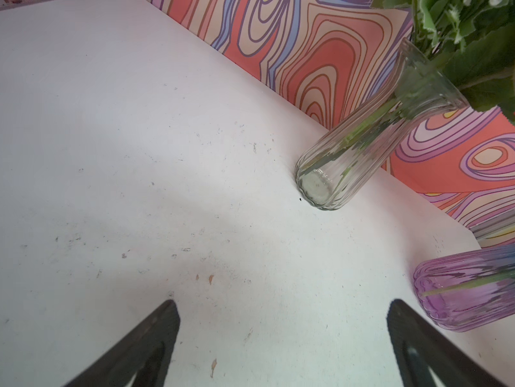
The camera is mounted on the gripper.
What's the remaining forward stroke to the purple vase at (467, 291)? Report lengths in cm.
~15.9 cm.

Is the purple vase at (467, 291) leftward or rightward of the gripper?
Right.

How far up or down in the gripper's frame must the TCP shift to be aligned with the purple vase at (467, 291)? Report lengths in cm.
Down: 18.0 cm.

